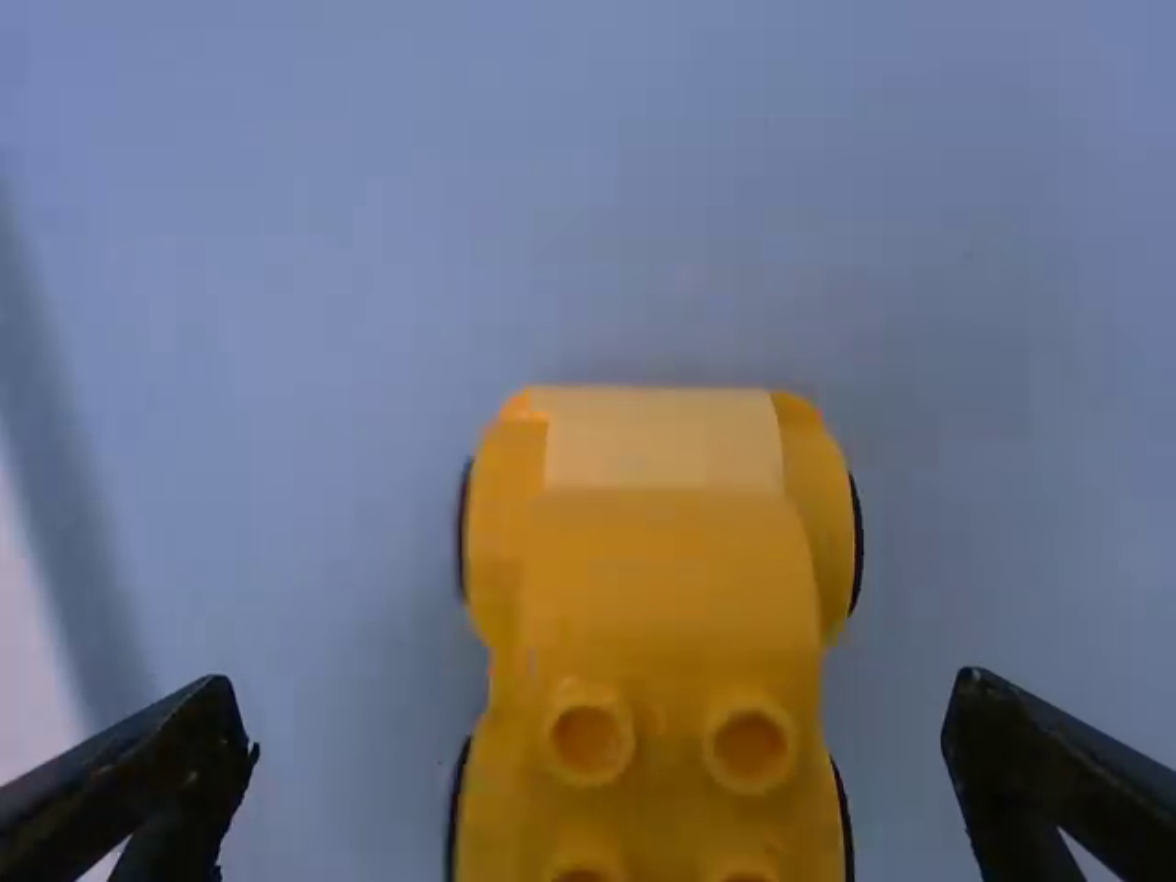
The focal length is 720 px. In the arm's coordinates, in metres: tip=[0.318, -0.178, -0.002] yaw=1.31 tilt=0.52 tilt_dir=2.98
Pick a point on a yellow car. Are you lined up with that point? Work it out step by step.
Yellow car: pixel (680, 789)
Going straight down, the gripper lands at: (595, 713)
Gap right in the image ≈ 0.010 m
Gap up in the image ≈ -0.003 m
Image right, in the arm's axes = (cos(yaw), sin(yaw)) = (cos(1.31), sin(1.31)) = (0.258, 0.966)
Image up, in the arm's axes = (-sin(yaw), cos(yaw)) = (-0.966, 0.258)
Move = gap right · image right + gap up · image up = 0.010 · (0.258, 0.966) + (-0.003) · (-0.966, 0.258) = (0.005, 0.009) m
New position = tip + move = (0.318, -0.178) + (0.005, 0.009) = (0.323, -0.169) m
Distance to move = √(0.005² + 0.009²) = 0.010 m
Lined up (within 0.02 m)? 0.010 < 0.02, so yes
